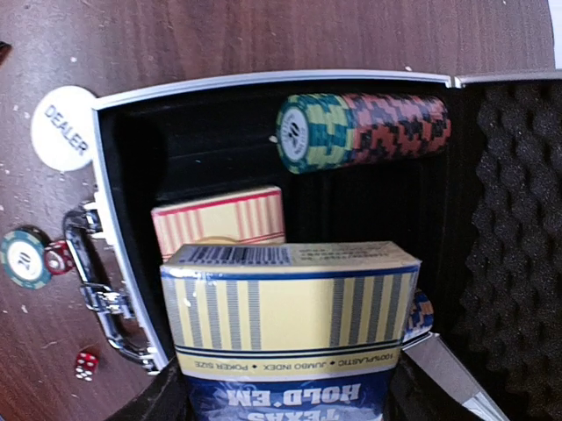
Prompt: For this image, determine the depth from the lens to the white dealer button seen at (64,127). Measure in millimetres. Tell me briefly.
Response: 127 mm, roughly.

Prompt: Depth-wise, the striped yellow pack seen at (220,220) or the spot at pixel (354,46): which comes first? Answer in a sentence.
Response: The striped yellow pack seen at (220,220) is closest.

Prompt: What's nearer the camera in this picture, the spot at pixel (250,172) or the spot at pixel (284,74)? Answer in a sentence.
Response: The spot at pixel (284,74) is nearer.

